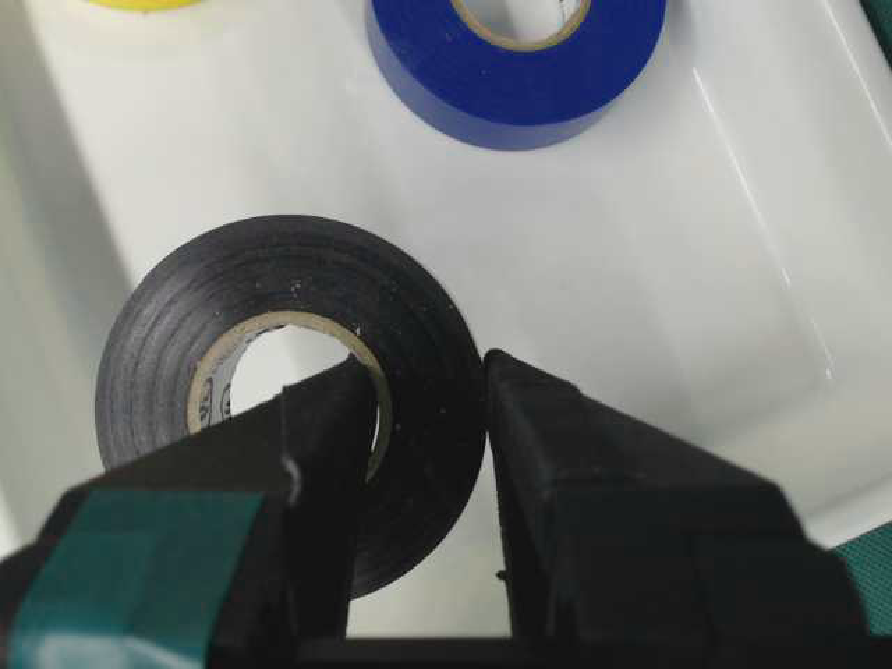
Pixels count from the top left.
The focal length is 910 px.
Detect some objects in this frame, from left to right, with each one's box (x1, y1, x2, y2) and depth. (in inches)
white plastic tray: [0, 0, 892, 634], 9.4 in
blue electrical tape roll: [367, 0, 666, 149], 8.7 in

